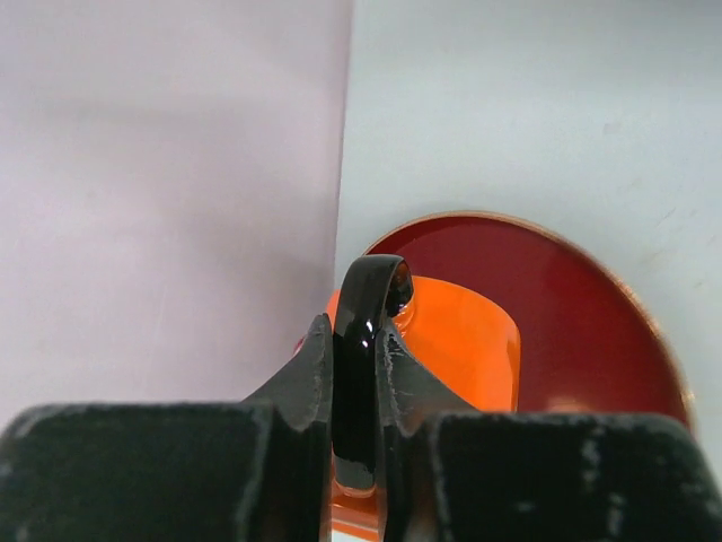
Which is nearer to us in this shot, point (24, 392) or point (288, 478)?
Point (288, 478)
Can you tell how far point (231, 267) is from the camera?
14.7 in
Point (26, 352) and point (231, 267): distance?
6.0 in
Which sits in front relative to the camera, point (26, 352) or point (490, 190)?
Point (26, 352)
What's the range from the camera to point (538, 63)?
11.7 in
